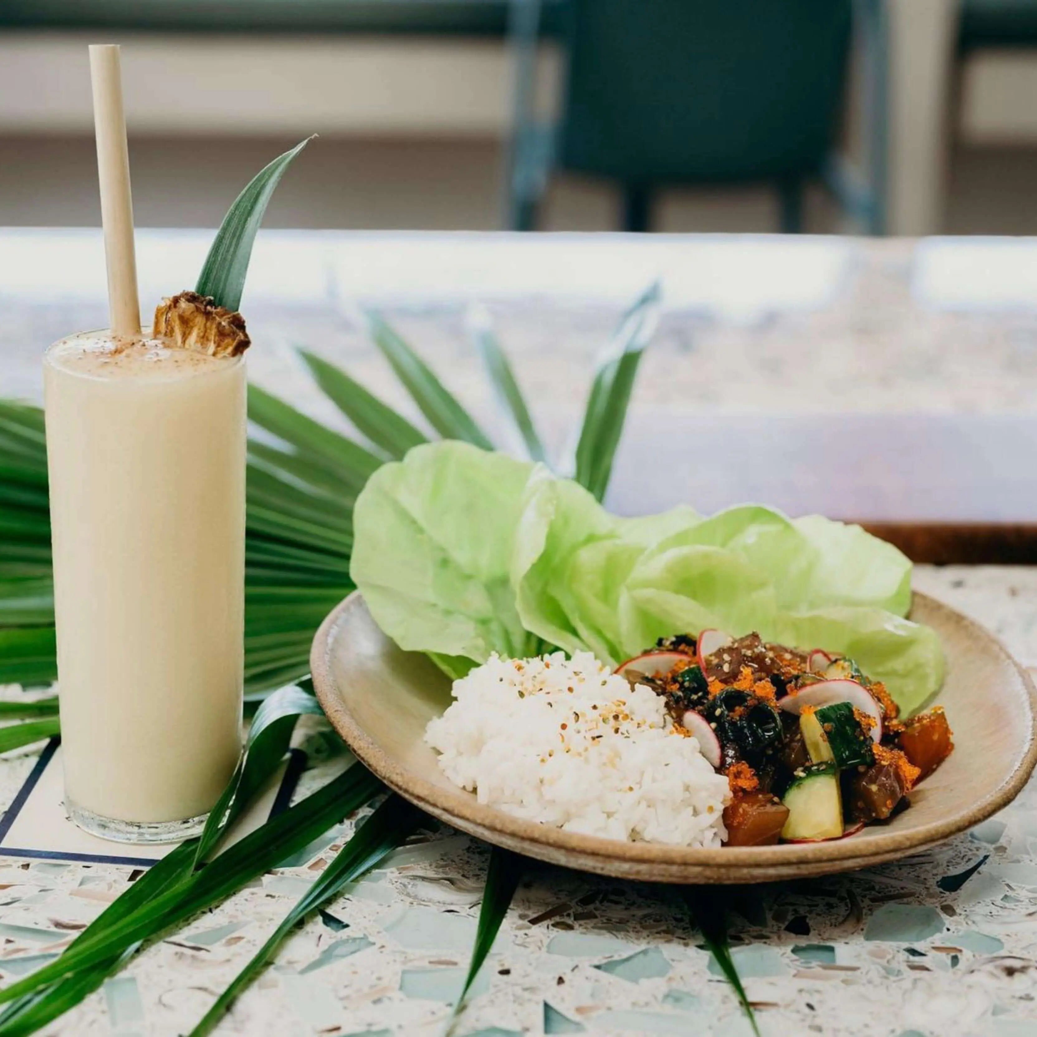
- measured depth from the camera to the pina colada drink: 69 centimeters.
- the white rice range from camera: 68 centimeters.
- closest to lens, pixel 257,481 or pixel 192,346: Pixel 192,346.
